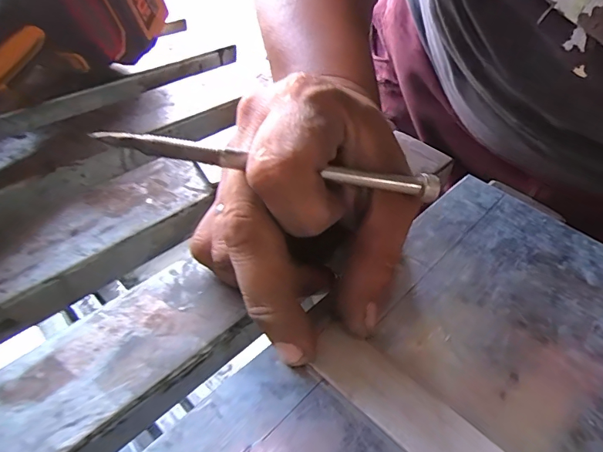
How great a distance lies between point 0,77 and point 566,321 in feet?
1.028

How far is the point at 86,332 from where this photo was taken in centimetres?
18.0

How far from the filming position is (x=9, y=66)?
23.8 cm

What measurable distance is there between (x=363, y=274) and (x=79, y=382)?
0.119 metres

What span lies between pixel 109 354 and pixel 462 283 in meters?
0.165

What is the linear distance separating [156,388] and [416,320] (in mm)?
115

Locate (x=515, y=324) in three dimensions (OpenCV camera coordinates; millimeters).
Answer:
(99, 45, 201)

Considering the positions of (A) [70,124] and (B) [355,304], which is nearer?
(B) [355,304]

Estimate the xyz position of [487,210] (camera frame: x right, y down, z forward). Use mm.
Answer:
(112, -9, 261)

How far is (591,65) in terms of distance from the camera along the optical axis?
24.8cm

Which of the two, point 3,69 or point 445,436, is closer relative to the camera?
point 445,436

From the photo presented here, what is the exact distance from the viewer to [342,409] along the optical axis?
0.165 m

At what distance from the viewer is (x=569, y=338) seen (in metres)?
0.196

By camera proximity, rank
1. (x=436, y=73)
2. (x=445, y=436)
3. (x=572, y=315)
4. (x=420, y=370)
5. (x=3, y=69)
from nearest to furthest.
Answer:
(x=445, y=436) < (x=420, y=370) < (x=572, y=315) < (x=3, y=69) < (x=436, y=73)

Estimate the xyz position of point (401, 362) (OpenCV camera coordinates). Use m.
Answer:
(0.042, 0.057, 0.182)

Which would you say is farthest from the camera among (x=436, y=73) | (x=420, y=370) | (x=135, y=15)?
(x=436, y=73)

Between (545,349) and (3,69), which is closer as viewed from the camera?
(545,349)

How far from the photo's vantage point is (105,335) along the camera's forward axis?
17.9 cm

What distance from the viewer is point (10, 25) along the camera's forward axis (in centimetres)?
23.7

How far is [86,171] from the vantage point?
0.267 m

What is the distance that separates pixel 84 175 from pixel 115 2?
0.118 meters

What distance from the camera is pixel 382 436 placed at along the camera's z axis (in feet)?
0.519

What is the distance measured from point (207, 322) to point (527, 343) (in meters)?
0.141
